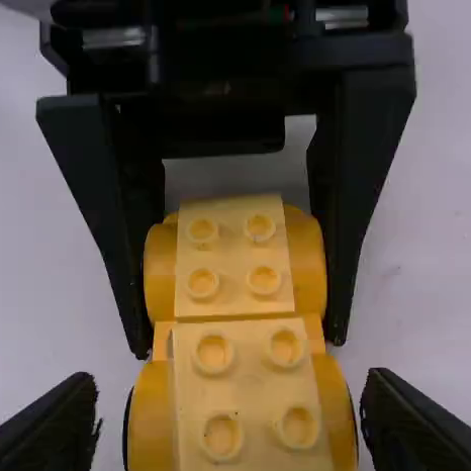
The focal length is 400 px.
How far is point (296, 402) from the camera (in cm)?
8.9
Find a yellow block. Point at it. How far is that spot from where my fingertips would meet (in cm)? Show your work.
Where the fingertips would meet: pixel (232, 392), depth ~ 9.5 cm
Yellow block: pixel (250, 414), depth ~ 8.9 cm
Ahead = object depth - fingertip depth = 8.9 - 9.5 = -0.6 cm
Right of the fingertips ~ 0.4 cm
Down from the fingertips ~ 0.3 cm
Total distance = sqrt(ahead**2 + right**2 + down**2) = sqrt((-0.6)**2 + 0.4**2 + 0.3**2) = 0.8 cm
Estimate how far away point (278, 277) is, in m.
0.10
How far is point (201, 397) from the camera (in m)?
0.09
